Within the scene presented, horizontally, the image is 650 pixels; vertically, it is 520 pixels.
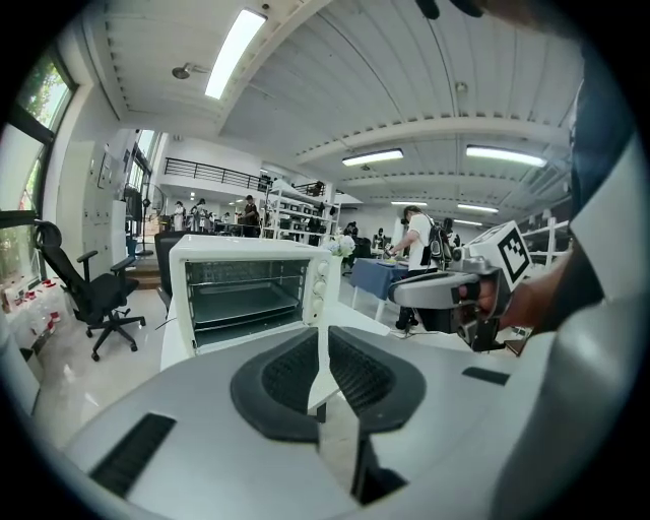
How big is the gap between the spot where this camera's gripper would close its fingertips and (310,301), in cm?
38.7

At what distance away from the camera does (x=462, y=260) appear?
179mm

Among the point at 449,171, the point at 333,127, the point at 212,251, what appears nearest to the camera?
the point at 212,251

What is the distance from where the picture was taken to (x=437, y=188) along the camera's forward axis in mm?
3563

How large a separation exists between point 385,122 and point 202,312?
2891 millimetres

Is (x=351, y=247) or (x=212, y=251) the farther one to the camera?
(x=351, y=247)

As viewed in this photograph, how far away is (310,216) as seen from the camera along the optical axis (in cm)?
359.6

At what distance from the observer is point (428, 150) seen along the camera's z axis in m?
2.170

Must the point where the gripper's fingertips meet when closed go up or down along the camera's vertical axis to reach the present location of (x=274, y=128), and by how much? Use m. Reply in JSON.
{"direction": "up", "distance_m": 2.366}

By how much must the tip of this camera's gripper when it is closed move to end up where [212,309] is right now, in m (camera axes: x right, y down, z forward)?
(-0.300, 0.088, 0.233)

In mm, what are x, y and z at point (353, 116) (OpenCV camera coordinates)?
(458, -2087, 1792)

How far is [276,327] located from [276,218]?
2.749 meters

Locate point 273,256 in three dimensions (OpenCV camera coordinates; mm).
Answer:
(-123, 1, 370)

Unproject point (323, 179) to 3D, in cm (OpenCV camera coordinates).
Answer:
(0.8, -219.3, 410.6)

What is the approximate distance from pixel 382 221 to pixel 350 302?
3272 millimetres

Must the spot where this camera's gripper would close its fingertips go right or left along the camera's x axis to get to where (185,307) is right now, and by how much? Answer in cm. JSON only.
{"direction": "left", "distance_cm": 29.9}

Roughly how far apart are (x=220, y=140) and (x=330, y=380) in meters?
3.741

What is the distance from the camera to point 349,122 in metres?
1.954

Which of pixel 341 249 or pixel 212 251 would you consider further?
pixel 341 249

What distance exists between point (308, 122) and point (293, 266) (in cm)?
275.0

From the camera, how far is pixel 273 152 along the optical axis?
307.2cm

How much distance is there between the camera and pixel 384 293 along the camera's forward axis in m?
1.644

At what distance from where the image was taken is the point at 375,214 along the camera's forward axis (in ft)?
15.666

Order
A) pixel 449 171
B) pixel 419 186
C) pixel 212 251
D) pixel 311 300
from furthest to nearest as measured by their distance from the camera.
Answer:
pixel 419 186 → pixel 449 171 → pixel 311 300 → pixel 212 251

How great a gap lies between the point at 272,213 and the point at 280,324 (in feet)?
9.689

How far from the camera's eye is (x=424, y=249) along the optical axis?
137.3cm

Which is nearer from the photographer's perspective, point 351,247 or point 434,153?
point 351,247
